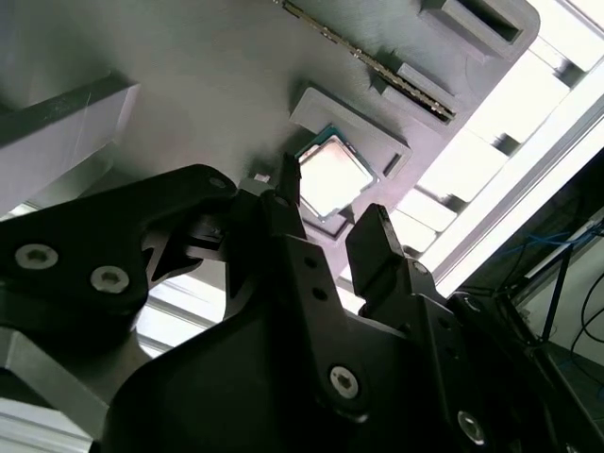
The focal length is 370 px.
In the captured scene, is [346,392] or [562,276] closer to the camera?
[346,392]

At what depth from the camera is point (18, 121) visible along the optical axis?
11.3 centimetres

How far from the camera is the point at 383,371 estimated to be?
3.04 inches

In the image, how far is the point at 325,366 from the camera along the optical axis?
65 mm

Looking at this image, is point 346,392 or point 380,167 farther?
point 380,167

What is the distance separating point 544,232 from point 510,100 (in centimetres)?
123.1

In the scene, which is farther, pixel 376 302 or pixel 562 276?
pixel 562 276

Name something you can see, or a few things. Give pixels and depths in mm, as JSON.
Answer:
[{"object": "cpu", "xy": [326, 175], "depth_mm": 179}]

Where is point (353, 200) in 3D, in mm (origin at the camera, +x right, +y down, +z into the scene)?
(28, -13, 200)

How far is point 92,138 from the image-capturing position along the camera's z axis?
0.516ft

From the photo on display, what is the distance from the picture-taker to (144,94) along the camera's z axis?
0.575 feet

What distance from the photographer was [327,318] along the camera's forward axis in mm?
76

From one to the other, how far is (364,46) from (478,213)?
0.115 metres

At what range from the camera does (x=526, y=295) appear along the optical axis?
120.2 cm

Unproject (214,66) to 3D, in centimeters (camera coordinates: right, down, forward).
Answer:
(-3.9, -7.1, 16.8)

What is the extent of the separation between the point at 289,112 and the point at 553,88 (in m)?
0.127

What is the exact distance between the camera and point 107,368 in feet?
0.204

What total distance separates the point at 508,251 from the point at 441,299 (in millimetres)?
1317
